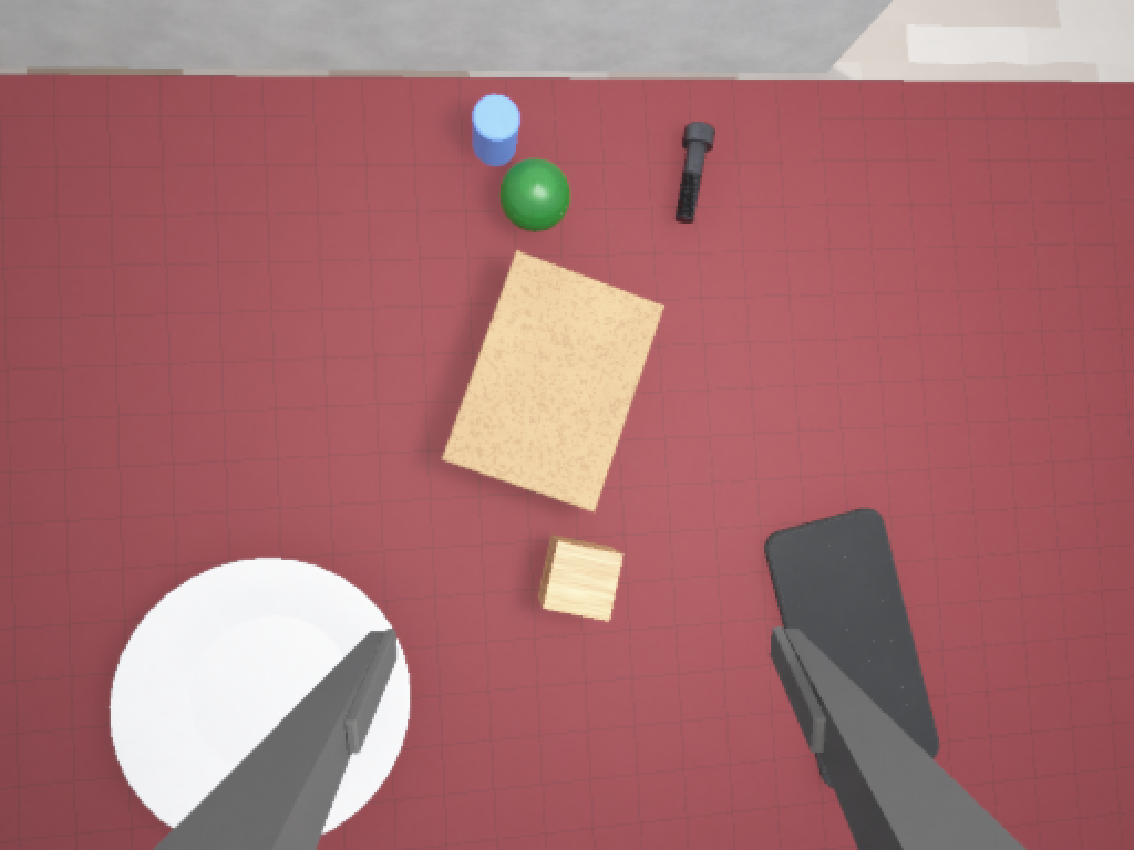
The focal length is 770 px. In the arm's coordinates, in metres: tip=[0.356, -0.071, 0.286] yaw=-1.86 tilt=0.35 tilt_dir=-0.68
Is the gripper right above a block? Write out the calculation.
Block: at (579, 578)
Where the gripper would land: (510, 519)
Gap right in the picture ~ 0.036 m
Gap up in the picture ~ -0.029 m
Picture right, in the arm's axes = (cos(yaw), sin(yaw)) = (cos(-1.86), sin(-1.86)) = (-0.285, -0.958)
Picture up, in the arm's axes = (-sin(yaw), cos(yaw)) = (0.958, -0.285)
Move = gap right * picture right + gap up * picture up = 0.036 * (-0.285, -0.958) + (-0.029) * (0.958, -0.285) = (-0.038, -0.026) m
Target = tip + move = (0.356, -0.071) + (-0.038, -0.026) = (0.318, -0.097) m
Length of the move = sqrt((-0.038)**2 + (-0.026)**2) = 0.046 m
Lined up (within 0.02 m)? 0.046 >= 0.02, so no
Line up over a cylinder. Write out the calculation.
Cylinder: at (495, 129)
Where the gripper would land: (510, 519)
Gap right in the picture ~ -0.009 m
Gap up in the picture ~ 0.212 m
Picture right, in the arm's axes = (cos(yaw), sin(yaw)) = (cos(-1.86), sin(-1.86)) = (-0.285, -0.958)
Picture up, in the arm's axes = (-sin(yaw), cos(yaw)) = (0.958, -0.285)
Move = gap right * picture right + gap up * picture up = -0.009 * (-0.285, -0.958) + 0.212 * (0.958, -0.285) = (0.206, -0.052) m
Target = tip + move = (0.356, -0.071) + (0.206, -0.052) = (0.562, -0.123) m
Length of the move = sqrt(0.206**2 + (-0.052)**2) = 0.212 m
Already lined up (within 0.02 m)? 0.212 >= 0.02, so no
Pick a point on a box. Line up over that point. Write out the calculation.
Box: at (554, 381)
Where the gripper would land: (510, 519)
Gap right in the picture ~ 0.022 m
Gap up in the picture ~ 0.076 m
Picture right, in the arm's axes = (cos(yaw), sin(yaw)) = (cos(-1.86), sin(-1.86)) = (-0.285, -0.958)
Picture up, in the arm's axes = (-sin(yaw), cos(yaw)) = (0.958, -0.285)
Move = gap right * picture right + gap up * picture up = 0.022 * (-0.285, -0.958) + 0.076 * (0.958, -0.285) = (0.067, -0.043) m
Target = tip + move = (0.356, -0.071) + (0.067, -0.043) = (0.423, -0.114) m
Length of the move = sqrt(0.067**2 + (-0.043)**2) = 0.080 m
Already lined up (within 0.02 m)? 0.080 >= 0.02, so no
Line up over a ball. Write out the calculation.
Ball: at (534, 195)
Where the gripper would land: (510, 519)
Gap right in the picture ~ 0.012 m
Gap up in the picture ~ 0.177 m
Picture right, in the arm's axes = (cos(yaw), sin(yaw)) = (cos(-1.86), sin(-1.86)) = (-0.285, -0.958)
Picture up, in the arm's axes = (-sin(yaw), cos(yaw)) = (0.958, -0.285)
Move = gap right * picture right + gap up * picture up = 0.012 * (-0.285, -0.958) + 0.177 * (0.958, -0.285) = (0.166, -0.062) m
Target = tip + move = (0.356, -0.071) + (0.166, -0.062) = (0.522, -0.133) m
Length of the move = sqrt(0.166**2 + (-0.062)**2) = 0.177 m
Already lined up (within 0.02 m)? 0.177 >= 0.02, so no
